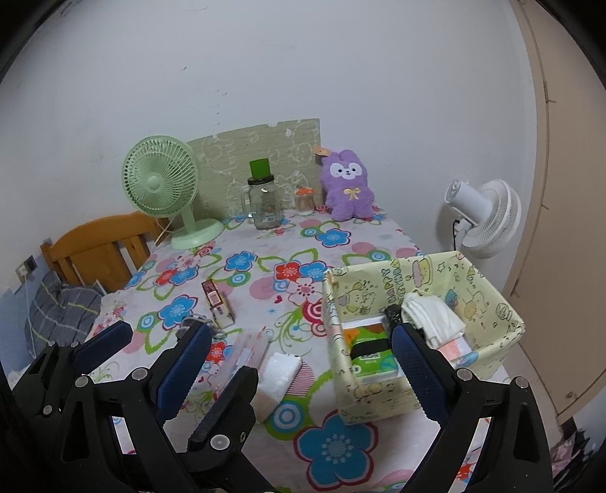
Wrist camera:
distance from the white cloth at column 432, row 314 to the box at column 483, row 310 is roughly 72 mm
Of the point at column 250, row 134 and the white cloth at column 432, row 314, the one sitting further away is the point at column 250, row 134.
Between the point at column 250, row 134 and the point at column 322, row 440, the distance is 721 mm.
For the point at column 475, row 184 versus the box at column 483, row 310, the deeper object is the point at column 475, row 184.
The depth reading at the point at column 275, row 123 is 599 mm.
